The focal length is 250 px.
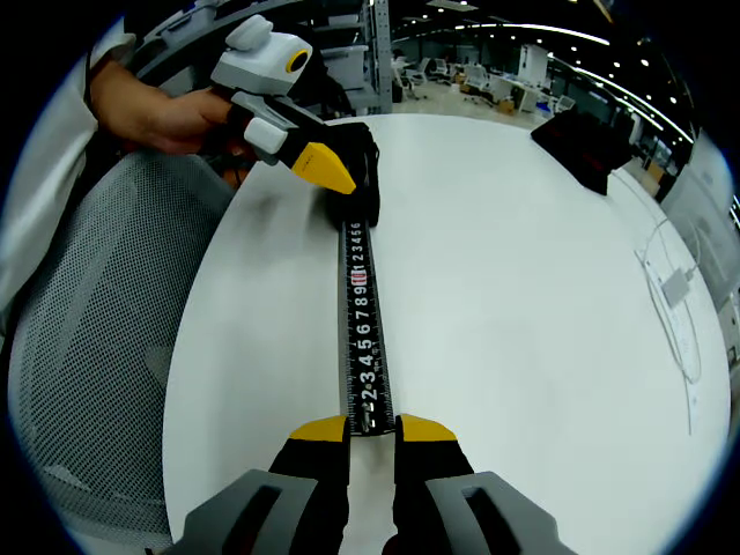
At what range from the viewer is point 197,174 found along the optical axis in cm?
24.1

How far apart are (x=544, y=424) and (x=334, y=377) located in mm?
148

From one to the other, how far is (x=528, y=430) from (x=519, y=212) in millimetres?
218

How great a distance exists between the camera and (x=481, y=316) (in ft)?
0.541

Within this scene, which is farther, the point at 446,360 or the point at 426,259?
the point at 426,259

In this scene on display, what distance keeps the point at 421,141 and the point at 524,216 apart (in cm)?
20.4

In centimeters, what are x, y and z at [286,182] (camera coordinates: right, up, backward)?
(-11.9, 15.2, -29.4)

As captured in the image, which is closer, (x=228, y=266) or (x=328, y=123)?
(x=228, y=266)

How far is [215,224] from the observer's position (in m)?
0.274

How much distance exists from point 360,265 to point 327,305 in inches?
1.49

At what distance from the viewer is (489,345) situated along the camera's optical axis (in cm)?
15.3

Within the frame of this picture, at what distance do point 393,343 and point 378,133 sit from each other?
37.2cm

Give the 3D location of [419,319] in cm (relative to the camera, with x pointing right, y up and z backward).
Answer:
(3.1, -1.8, -16.7)

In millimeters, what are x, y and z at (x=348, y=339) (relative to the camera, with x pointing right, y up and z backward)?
(-15, -27, -140)

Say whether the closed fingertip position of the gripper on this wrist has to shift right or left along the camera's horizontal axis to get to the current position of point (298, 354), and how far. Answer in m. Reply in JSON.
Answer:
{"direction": "left", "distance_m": 0.055}

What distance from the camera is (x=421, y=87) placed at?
124.30 inches

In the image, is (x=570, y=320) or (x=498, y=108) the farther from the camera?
(x=498, y=108)

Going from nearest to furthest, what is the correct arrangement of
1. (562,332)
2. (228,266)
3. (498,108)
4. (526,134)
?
(562,332), (228,266), (526,134), (498,108)

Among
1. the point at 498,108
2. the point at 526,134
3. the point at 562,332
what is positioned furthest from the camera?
the point at 498,108

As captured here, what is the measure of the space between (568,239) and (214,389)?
1.189 ft

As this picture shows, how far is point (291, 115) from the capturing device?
194 mm

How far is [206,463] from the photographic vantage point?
0.110 meters

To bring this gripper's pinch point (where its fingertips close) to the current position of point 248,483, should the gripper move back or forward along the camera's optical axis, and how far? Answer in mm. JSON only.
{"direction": "back", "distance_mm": 79}

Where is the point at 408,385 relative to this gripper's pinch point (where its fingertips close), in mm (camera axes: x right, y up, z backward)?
(18, 5, -18)

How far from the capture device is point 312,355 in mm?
156

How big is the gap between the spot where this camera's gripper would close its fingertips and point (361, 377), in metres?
0.020

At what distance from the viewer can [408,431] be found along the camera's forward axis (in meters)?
0.086
